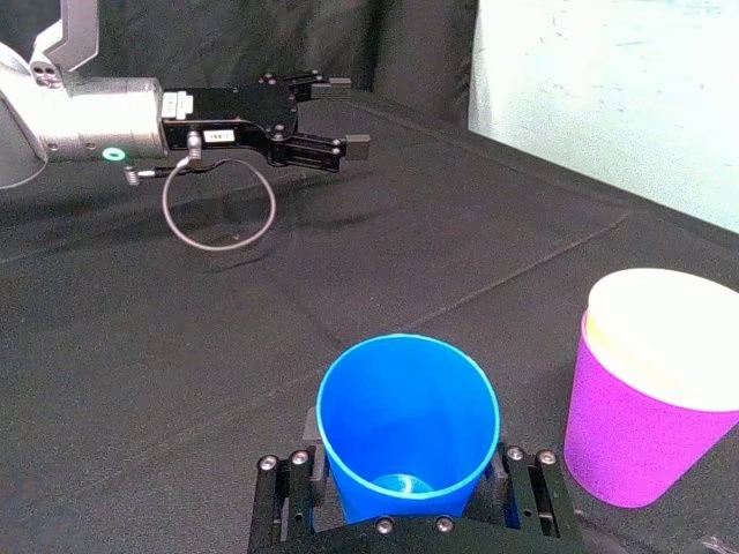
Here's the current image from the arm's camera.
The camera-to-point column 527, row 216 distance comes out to 42 cm.
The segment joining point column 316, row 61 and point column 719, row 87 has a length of 59 cm.
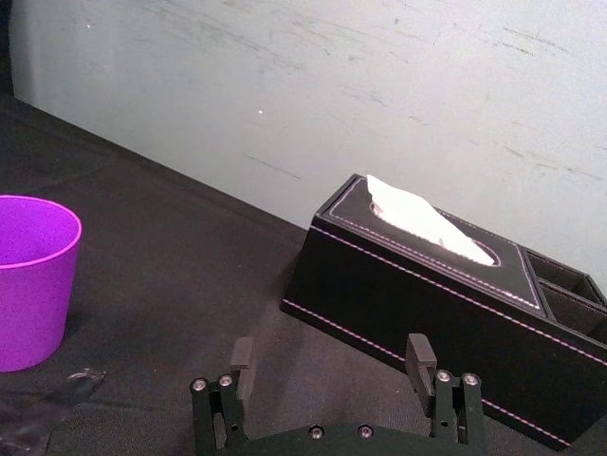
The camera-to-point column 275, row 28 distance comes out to 62 cm.
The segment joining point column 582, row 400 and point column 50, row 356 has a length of 34 cm.
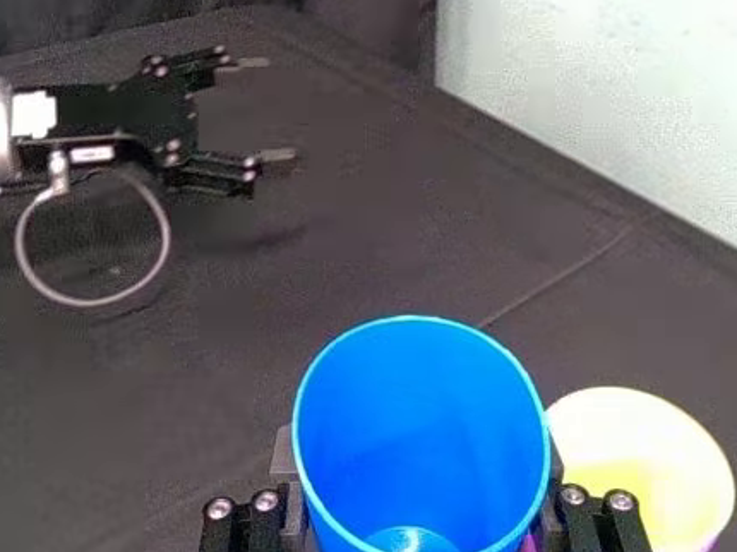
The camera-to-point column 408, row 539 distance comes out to 21 cm.
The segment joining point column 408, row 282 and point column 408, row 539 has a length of 24 cm.
